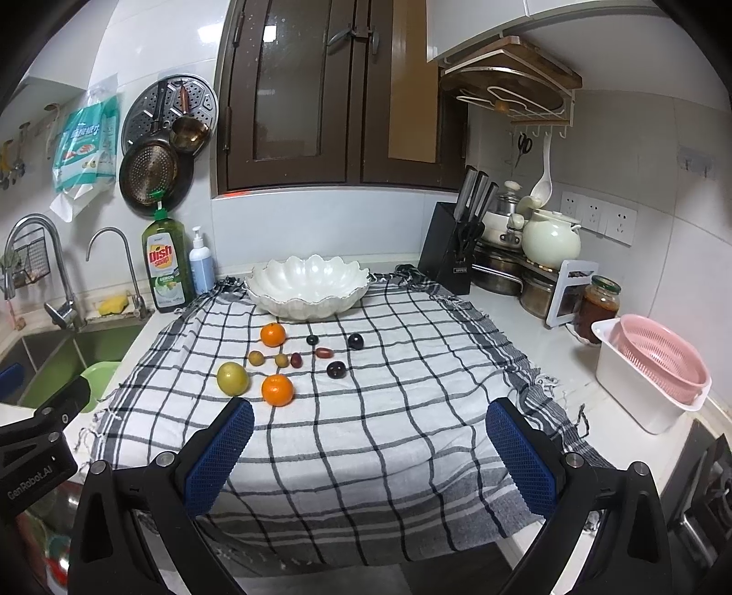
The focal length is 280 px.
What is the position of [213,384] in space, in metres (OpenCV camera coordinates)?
(-0.244, 0.108, 0.382)

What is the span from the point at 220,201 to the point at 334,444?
635 millimetres

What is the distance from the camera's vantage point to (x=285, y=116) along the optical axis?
0.616 metres

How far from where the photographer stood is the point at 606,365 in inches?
14.58

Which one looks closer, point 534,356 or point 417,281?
point 534,356

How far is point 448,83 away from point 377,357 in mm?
685

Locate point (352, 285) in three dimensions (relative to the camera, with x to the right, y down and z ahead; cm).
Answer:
(-4.2, -7.1, 67.4)

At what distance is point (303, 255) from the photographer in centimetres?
75.1

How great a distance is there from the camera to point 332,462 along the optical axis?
0.940 feet

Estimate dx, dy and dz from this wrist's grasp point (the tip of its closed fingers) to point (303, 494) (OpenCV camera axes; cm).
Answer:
(-7.3, 15.7, 12.4)

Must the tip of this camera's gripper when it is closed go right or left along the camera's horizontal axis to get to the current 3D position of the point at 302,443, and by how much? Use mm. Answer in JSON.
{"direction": "left", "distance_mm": 82}

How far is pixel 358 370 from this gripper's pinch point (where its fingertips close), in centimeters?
31.6

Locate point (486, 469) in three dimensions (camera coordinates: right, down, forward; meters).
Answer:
(0.134, 0.178, 0.271)

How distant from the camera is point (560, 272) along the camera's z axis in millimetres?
549

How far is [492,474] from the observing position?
0.264m

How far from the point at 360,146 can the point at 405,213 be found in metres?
0.243

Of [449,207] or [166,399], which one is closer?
[166,399]

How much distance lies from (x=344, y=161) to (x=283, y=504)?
0.801 m

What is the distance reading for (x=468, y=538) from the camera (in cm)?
20.6

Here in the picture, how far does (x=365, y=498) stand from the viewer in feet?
0.841

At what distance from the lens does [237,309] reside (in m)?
0.601

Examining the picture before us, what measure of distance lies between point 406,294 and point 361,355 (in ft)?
0.952

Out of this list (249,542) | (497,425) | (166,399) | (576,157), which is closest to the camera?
(497,425)

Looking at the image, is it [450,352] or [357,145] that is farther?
[357,145]

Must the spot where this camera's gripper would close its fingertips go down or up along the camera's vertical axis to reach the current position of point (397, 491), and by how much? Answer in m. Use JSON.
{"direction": "down", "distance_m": 0.157}

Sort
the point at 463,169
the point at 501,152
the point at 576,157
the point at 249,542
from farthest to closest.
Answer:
the point at 463,169 > the point at 501,152 > the point at 576,157 > the point at 249,542

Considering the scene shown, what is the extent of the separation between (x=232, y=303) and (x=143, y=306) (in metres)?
0.266
